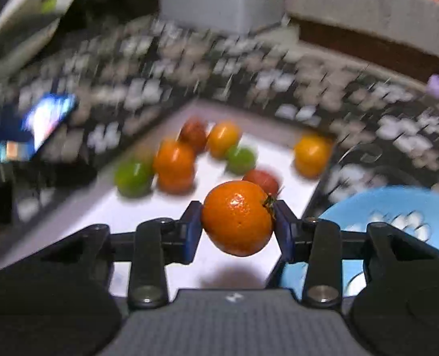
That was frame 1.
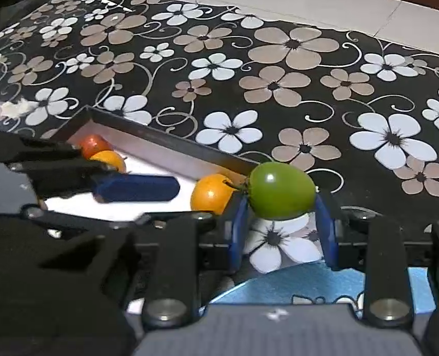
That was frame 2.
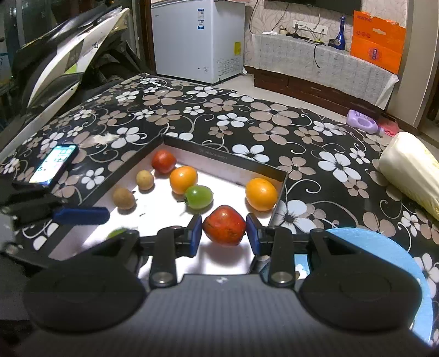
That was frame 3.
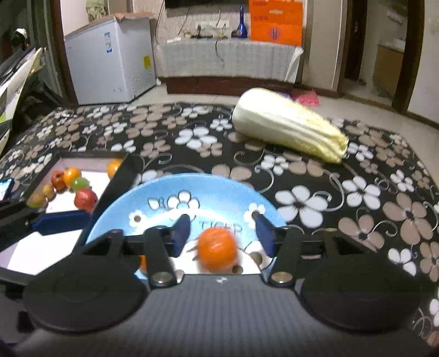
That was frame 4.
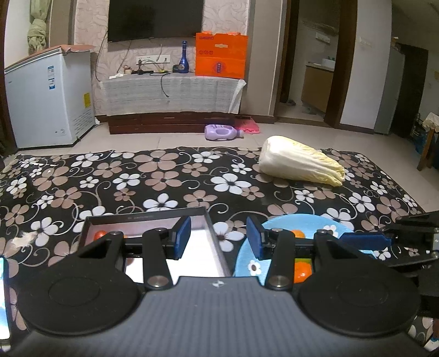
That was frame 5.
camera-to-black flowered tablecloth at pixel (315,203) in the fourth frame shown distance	0.248 meters
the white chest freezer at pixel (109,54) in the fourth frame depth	1.419 meters
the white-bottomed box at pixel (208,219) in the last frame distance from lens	0.267 meters
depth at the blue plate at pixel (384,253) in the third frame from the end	0.145 meters
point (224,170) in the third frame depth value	0.251 meters
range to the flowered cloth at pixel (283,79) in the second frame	0.383 meters
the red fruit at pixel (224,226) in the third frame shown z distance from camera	0.131 meters
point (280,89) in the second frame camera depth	0.373 meters
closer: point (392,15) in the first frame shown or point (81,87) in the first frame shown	point (81,87) in the first frame shown
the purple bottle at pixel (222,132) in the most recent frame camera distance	1.670 meters
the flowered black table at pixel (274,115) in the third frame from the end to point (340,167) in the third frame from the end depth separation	0.119 meters
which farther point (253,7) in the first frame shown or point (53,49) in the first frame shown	point (253,7) in the first frame shown
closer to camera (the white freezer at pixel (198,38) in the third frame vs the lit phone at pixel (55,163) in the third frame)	the lit phone
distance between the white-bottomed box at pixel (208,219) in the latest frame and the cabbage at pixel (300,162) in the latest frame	0.234 meters
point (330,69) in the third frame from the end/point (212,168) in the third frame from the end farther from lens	point (330,69) in the third frame from the end
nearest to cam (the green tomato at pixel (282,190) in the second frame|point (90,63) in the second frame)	the green tomato at pixel (282,190) in the second frame
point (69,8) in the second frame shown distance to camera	0.609 meters
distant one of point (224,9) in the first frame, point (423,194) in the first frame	point (224,9) in the first frame
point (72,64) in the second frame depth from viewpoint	0.464 meters
